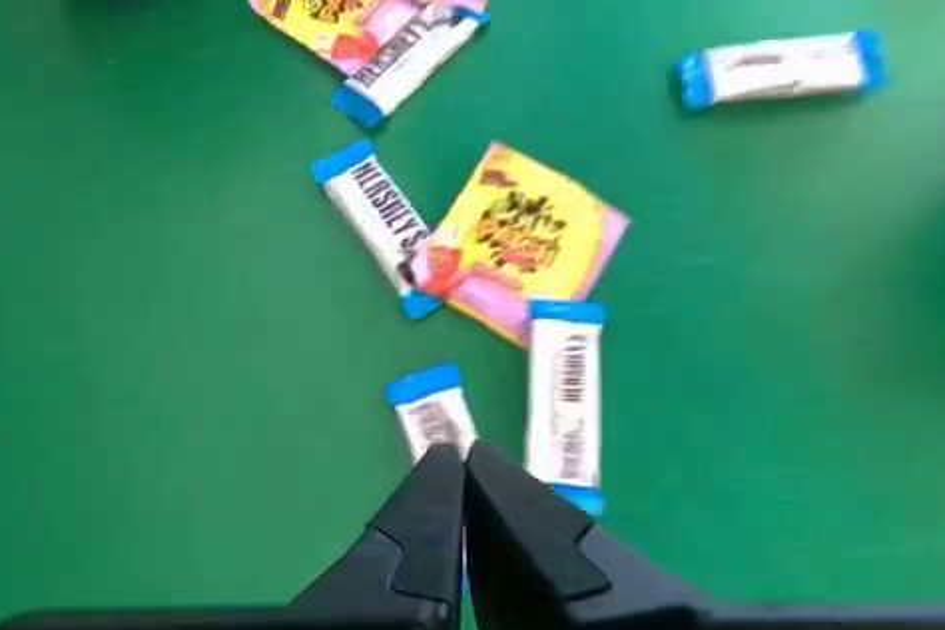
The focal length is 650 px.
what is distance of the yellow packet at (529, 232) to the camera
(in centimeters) 29.8 centimeters
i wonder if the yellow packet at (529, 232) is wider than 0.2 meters no
